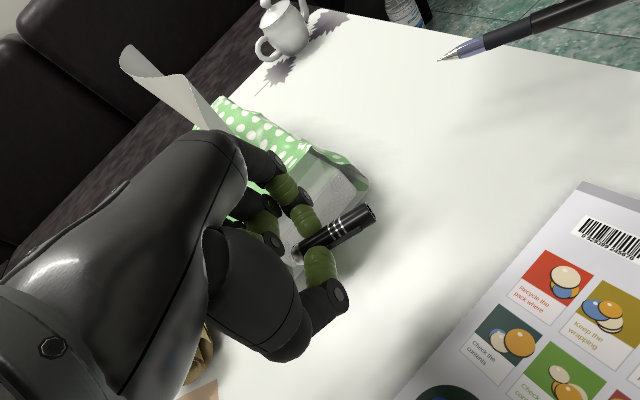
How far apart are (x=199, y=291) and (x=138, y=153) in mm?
1073

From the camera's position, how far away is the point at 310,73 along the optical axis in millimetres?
476

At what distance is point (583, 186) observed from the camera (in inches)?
7.53

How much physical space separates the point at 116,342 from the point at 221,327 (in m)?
0.041

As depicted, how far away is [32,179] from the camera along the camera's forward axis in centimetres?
119.7

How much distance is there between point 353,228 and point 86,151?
1.375m

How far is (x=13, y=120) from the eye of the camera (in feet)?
3.572

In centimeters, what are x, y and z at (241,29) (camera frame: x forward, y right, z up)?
(108.4, -25.3, 55.0)

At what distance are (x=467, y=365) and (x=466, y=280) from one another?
0.050 metres

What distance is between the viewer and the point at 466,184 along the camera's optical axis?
0.243 meters

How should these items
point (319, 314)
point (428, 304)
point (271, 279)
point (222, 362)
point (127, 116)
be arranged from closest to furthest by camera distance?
1. point (271, 279)
2. point (319, 314)
3. point (428, 304)
4. point (222, 362)
5. point (127, 116)

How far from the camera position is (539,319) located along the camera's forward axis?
0.170 m

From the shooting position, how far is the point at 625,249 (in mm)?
166

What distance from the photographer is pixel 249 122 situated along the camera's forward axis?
1.060 ft

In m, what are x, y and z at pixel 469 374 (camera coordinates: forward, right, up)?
(0.175, 0.078, -0.091)

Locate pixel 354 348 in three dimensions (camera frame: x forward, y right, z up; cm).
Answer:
(22.6, 2.3, -10.0)

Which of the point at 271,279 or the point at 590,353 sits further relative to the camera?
the point at 590,353

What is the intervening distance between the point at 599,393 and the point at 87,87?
4.754ft

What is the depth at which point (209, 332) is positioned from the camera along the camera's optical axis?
1.032 feet

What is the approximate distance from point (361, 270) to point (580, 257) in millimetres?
134

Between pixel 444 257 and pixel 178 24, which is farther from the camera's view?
pixel 178 24

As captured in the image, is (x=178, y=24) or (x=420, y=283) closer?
(x=420, y=283)

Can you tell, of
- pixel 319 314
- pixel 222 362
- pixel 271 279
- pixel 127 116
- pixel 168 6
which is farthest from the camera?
pixel 127 116
